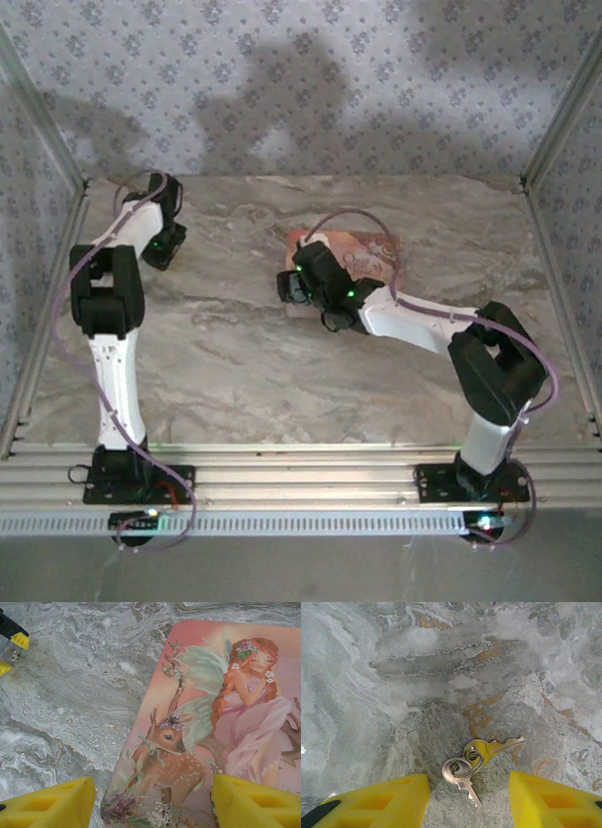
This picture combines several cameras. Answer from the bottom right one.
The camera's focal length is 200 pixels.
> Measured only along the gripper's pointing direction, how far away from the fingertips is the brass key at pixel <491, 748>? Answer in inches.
0.3 inches
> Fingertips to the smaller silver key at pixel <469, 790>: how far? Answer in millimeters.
6 millimeters
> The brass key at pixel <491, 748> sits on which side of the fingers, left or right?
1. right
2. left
1.
